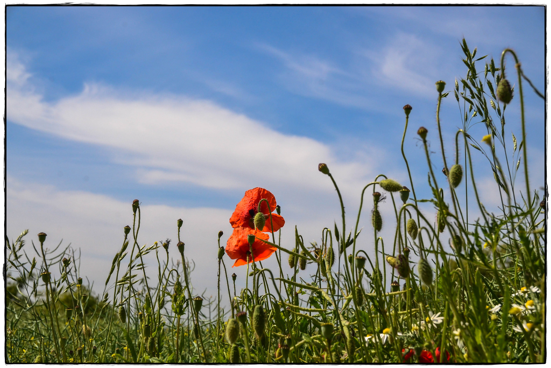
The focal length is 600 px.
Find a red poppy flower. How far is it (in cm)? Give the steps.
Pixel: (253, 208)
Endpoints: (233, 211), (282, 217)
Size in pixels = √((282 - 233)² + (217 - 211)²) = 49 px
Actual size ≈ 5.4 cm
Distance from the camera = focal length × actual size / size in pixels = 600 × 5.4 / 49 = 66.1 cm
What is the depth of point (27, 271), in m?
0.559
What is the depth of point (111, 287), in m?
0.579
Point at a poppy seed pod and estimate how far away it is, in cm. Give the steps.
Pixel: (259, 321)
Endpoints: (258, 305), (259, 338)
Size in pixels = √((259 - 258)² + (338 - 305)²) = 33 px
Actual size ≈ 2.3 cm
Distance from the camera = focal length × actual size / size in pixels = 600 × 2.3 / 33 = 41.8 cm
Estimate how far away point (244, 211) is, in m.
0.658
